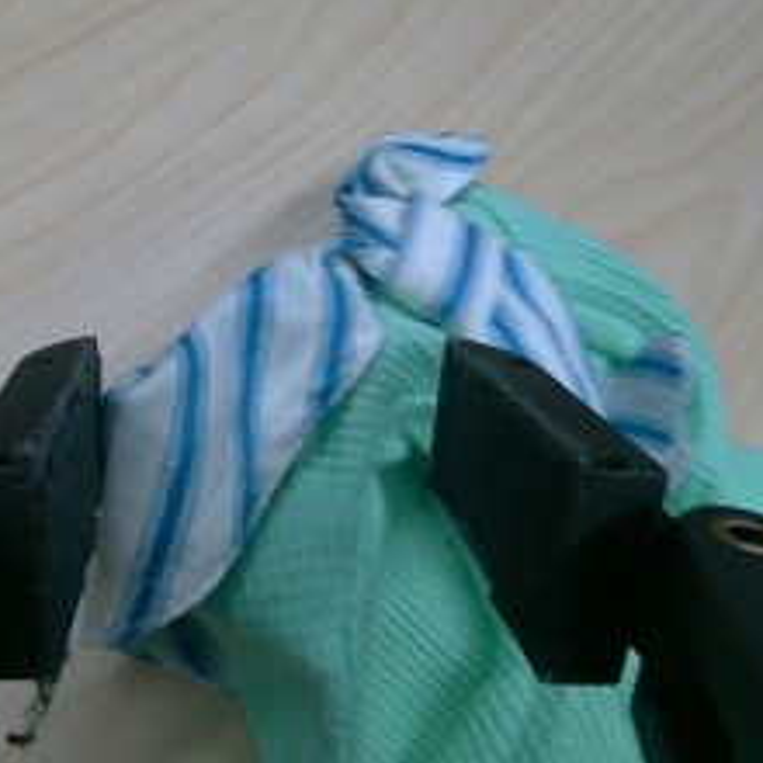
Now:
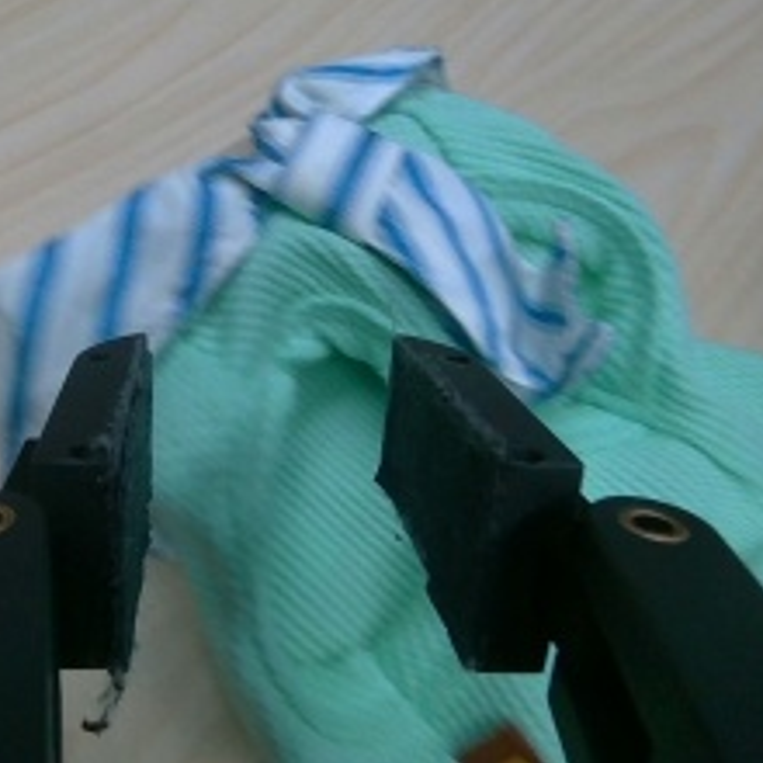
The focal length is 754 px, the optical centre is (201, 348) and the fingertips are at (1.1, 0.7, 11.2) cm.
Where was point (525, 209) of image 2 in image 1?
[584, 313]
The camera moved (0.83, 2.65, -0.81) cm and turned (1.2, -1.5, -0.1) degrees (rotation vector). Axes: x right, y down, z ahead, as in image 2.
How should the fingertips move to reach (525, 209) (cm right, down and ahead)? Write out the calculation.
Match in image 1: (584, 313)
Lens distortion: small
Without the rotation = (584, 313) rotated by (-1.2, 1.5, 0.1) degrees = (609, 329)
Disparity in y = 329 - 209 = 120 px
Pixels from centre = 329 - 348 = -19 px
Depth = (focal length * move down - pixels from centre * move ahead) / disparity = (754 * 2.65 - (-19) * (-0.81)) / 120 = (1998.1 - 15.39) / 120 = 1982.71 / 120 = 16.5 cm
Right of the camera = (x - centre x) * depth / focal length = (525 - 201) * 16.5 / 754 = 7.1 cm
Down from the camera = (y - centre y) * depth / focal length = (209 - 348) * 16.5 / 754 = -3.0 cm
Offset = (right, down, depth) - fingertips = (7.1, -3.0, 16.5) - (1.1, 0.7, 11.2) = (6.0, -3.7, 5.3) cm
Would the fingertips close on that exact spot? no
